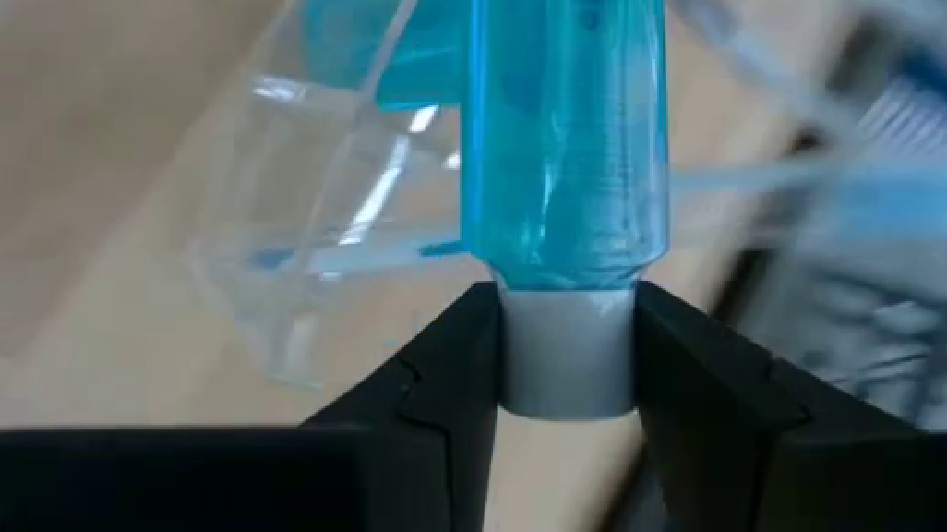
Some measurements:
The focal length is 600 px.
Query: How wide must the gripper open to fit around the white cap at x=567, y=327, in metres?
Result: 0.020 m
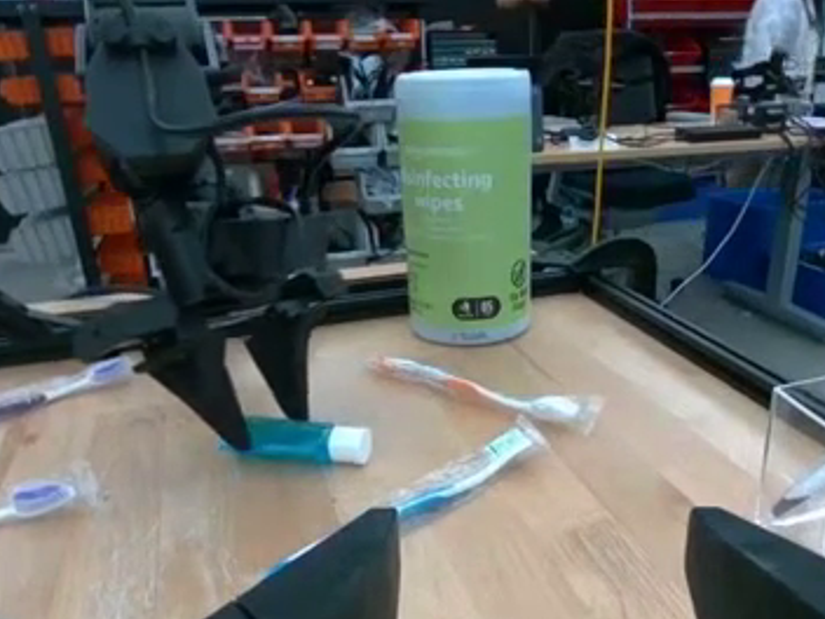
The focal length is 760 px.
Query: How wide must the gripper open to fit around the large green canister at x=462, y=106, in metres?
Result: 0.100 m
